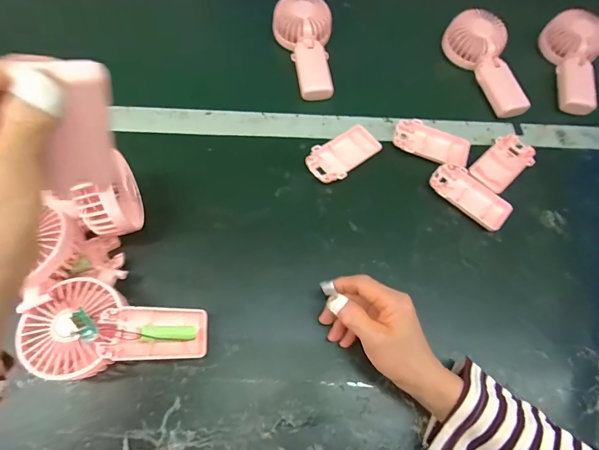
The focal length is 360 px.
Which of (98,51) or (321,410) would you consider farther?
(98,51)

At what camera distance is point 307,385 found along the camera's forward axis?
1.160 ft

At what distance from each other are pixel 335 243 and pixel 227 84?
0.400 m

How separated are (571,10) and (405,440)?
656 millimetres

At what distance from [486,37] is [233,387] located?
1.938ft

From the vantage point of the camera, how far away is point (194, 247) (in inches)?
16.74

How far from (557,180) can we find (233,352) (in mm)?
465

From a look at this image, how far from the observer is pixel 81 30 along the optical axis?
59.7 centimetres

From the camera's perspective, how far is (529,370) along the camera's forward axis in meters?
0.375

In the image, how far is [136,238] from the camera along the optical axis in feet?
1.337

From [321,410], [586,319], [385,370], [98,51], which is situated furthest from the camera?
[98,51]

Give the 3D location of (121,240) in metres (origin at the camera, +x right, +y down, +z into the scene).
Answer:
(-0.195, 0.017, 0.399)

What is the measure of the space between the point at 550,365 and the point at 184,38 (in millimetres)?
709

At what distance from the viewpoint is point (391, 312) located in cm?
31.7

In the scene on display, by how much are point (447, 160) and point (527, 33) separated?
339mm

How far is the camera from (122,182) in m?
0.369

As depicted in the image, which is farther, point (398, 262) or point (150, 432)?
point (398, 262)

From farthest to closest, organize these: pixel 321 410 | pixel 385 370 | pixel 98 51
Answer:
pixel 98 51, pixel 321 410, pixel 385 370

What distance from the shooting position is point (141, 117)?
1.529ft

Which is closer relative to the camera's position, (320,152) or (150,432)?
(150,432)

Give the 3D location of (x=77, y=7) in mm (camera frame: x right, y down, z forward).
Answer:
(-358, -351, 587)

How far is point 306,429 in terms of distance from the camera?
33.7 cm

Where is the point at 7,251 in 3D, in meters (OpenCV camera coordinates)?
(-0.142, 0.013, 0.177)
